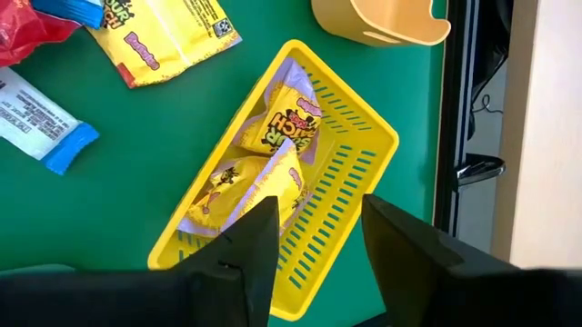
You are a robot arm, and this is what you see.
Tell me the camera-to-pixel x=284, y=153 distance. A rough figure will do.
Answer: 8 inches
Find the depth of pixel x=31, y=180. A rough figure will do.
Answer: 7 inches
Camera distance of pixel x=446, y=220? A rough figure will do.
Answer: 13 inches
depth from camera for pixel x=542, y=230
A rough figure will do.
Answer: 17 inches
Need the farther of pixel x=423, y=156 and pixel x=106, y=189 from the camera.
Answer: Pixel x=423, y=156
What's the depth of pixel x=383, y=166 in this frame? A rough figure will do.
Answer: 9 inches
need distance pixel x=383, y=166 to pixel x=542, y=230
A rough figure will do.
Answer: 15 inches
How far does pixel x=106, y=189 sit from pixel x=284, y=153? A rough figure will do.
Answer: 5 inches
